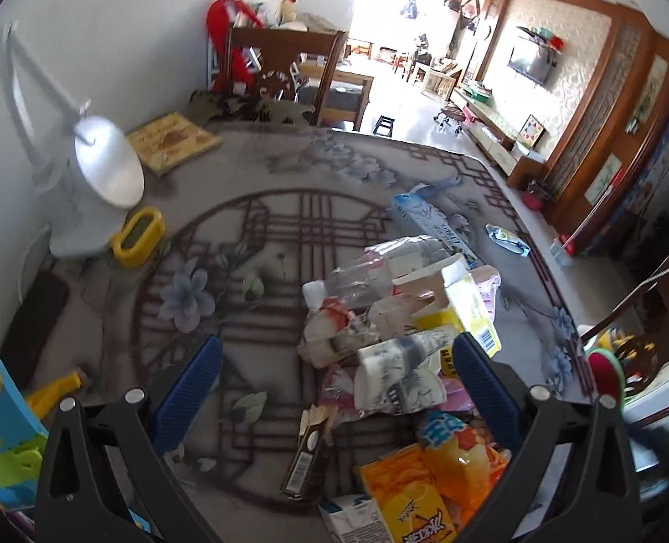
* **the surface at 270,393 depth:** 24.5 cm.
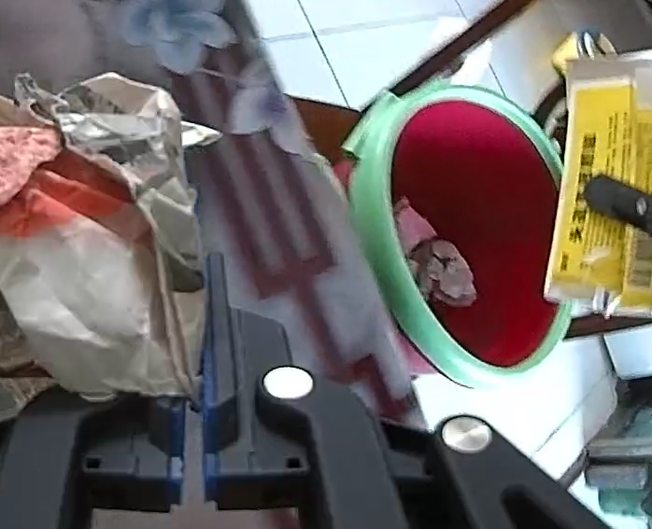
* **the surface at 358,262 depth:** 27.2 cm.
